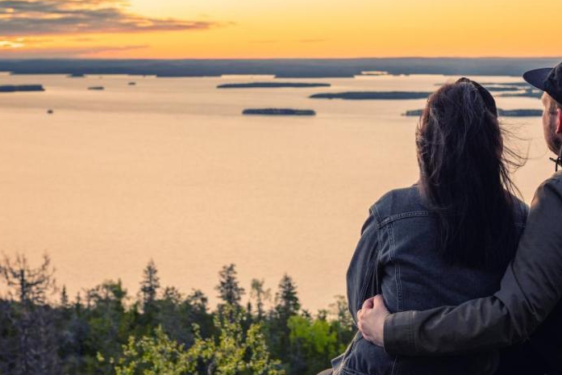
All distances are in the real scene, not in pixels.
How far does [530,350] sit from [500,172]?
1008 mm

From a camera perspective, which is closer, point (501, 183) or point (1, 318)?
point (501, 183)

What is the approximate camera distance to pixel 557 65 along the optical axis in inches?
136

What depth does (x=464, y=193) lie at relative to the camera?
3.26 metres

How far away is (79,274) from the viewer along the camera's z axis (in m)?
79.7

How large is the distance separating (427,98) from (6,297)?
236 feet

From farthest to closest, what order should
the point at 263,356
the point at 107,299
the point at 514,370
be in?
the point at 107,299, the point at 263,356, the point at 514,370

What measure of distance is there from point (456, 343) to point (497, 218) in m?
0.61

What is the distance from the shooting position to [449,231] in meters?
3.29

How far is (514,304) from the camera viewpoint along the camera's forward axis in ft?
10.2

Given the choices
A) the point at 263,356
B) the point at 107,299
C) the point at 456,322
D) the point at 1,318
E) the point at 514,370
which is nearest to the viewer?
the point at 456,322

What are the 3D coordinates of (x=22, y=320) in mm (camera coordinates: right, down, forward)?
(-11762, 6094, 34328)

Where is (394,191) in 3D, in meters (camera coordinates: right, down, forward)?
(0.53, 0.02, 3.38)

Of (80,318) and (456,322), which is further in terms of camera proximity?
(80,318)

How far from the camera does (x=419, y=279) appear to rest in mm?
3390

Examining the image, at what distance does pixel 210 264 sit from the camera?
7929 centimetres

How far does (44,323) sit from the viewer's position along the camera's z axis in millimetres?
40482

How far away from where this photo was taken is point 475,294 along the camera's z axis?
3.38 metres

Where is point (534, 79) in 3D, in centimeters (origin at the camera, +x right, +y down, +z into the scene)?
(129, -55, 368)

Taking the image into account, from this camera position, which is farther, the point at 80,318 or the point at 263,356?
the point at 80,318

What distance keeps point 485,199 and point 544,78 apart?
2.42 feet

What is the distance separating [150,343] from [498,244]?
1531 cm

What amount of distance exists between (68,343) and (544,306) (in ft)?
179
